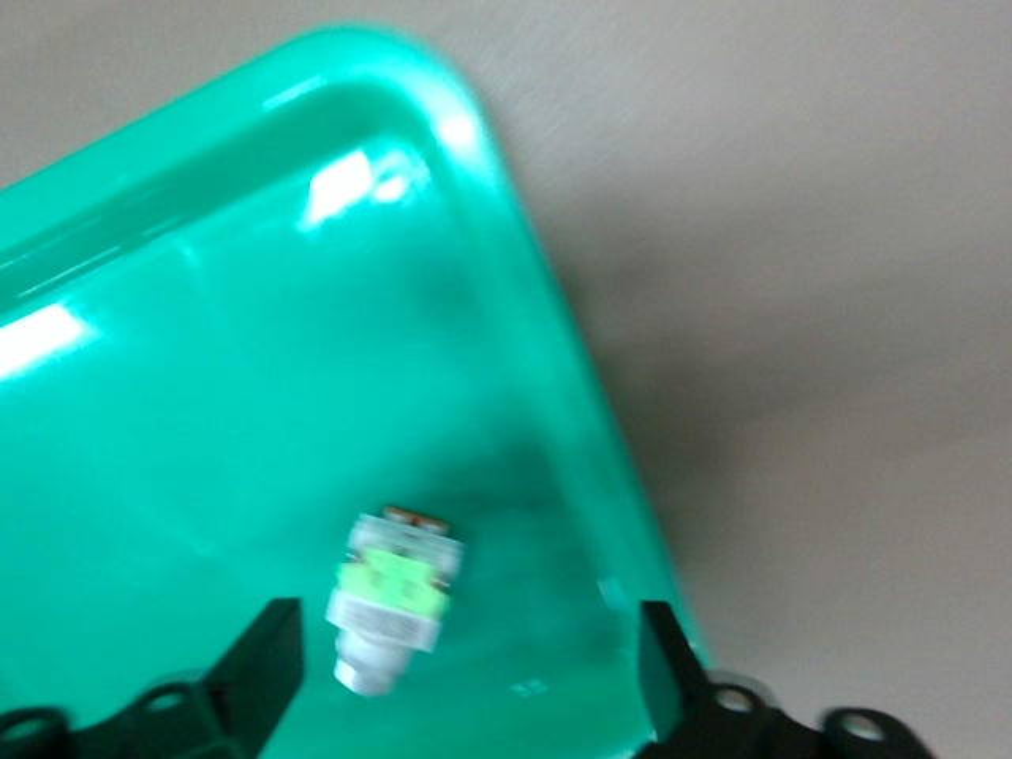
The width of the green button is 3.9 cm.
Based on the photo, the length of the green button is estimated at 6.9 cm.
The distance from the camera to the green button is 21.3 cm.
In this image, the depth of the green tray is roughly 22.6 cm.
